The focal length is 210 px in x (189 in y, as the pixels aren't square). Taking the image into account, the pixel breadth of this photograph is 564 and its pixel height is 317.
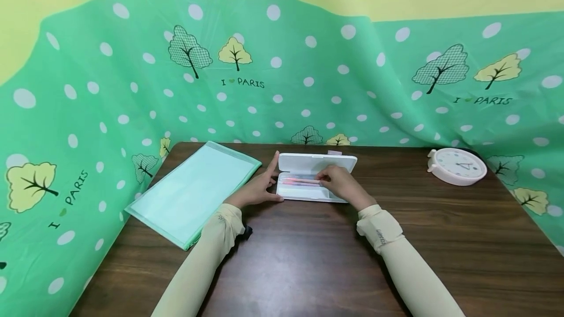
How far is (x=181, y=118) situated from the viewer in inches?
25.70

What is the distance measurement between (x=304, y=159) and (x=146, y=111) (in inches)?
18.28

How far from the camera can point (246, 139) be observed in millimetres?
711

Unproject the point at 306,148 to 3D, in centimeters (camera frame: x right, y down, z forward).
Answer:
(10.8, -4.0, 69.0)

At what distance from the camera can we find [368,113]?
57.0 centimetres

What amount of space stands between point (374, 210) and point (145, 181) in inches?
25.71

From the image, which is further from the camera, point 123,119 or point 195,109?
point 195,109

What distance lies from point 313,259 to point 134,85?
2.057ft

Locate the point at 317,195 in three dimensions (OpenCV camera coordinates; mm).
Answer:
(113, 107, 549)

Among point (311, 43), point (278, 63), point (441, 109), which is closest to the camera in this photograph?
point (311, 43)

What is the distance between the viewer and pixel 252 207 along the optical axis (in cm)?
55.8

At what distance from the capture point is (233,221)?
1.414 ft

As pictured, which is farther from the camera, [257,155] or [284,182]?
[257,155]

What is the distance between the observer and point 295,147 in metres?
0.702

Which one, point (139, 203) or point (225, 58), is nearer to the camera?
point (225, 58)

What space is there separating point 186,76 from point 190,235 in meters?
0.437

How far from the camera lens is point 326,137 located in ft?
2.195

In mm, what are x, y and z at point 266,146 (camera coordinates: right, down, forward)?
(-28, -48, 720)

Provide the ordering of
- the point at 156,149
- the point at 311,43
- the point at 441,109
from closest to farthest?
1. the point at 311,43
2. the point at 441,109
3. the point at 156,149

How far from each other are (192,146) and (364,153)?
59.4 cm

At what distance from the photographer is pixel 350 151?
2.294ft

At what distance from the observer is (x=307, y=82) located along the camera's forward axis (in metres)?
0.512

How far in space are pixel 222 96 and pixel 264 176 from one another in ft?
0.894
